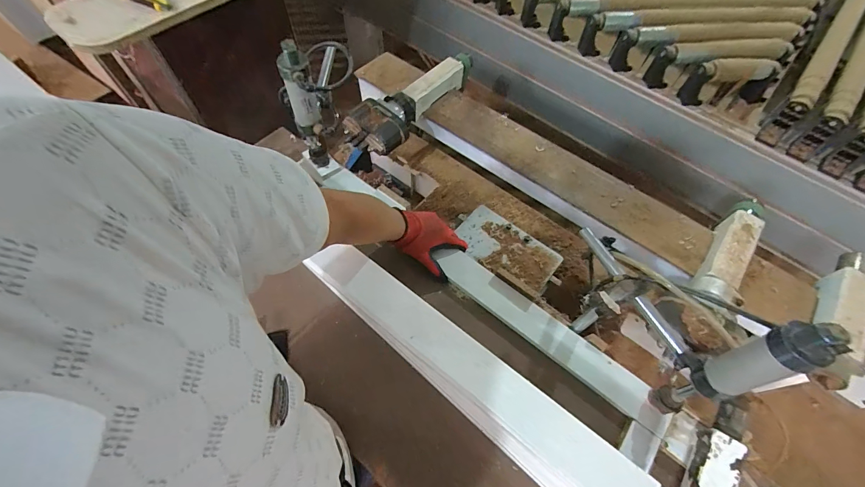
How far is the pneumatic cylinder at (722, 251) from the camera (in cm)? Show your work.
Edges: (751, 208), (717, 297)
Actual span ≈ 19.1 cm
Span in pixels = √((751 − 717)² + (297 − 208)²) = 95 px
Focal length ≈ 370 px
Distance = focal length × actual span / span in pixels = 370 × 19.1 / 95 = 74.4 cm
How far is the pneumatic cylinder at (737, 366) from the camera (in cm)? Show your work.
Edges: (649, 396), (849, 333)
Actual span ≈ 26.3 cm
Span in pixels = √((849 − 649)² + (396 − 333)²) = 210 px
Distance = focal length × actual span / span in pixels = 370 × 26.3 / 210 = 46.3 cm
